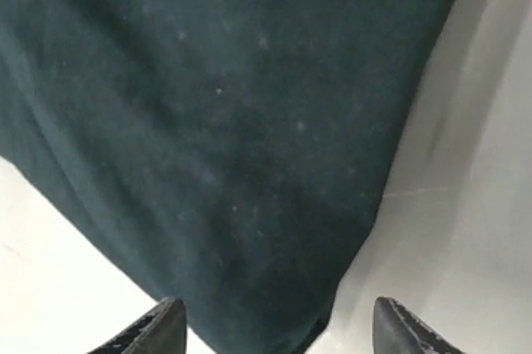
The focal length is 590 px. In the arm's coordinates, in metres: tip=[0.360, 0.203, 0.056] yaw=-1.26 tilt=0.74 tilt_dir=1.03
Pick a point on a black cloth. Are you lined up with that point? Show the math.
Black cloth: pixel (192, 48)
Where the gripper would land if it went straight down: (335, 269)
Gap right in the image ≈ -0.045 m
Gap up in the image ≈ 0.062 m
Image right, in the arm's axes = (cos(yaw), sin(yaw)) = (cos(-1.26), sin(-1.26)) = (0.306, -0.952)
Image up, in the arm's axes = (-sin(yaw), cos(yaw)) = (0.952, 0.306)
Move = gap right × image right + gap up × image up = -0.045 × (0.306, -0.952) + 0.062 × (0.952, 0.306) = (0.045, 0.062) m
Goal = tip + move = (0.360, 0.203) + (0.045, 0.062) = (0.405, 0.265) m
Length of the move = √(0.045² + 0.062²) = 0.077 m
Lined up (within 0.02 m)? 0.077 ≥ 0.02, so no
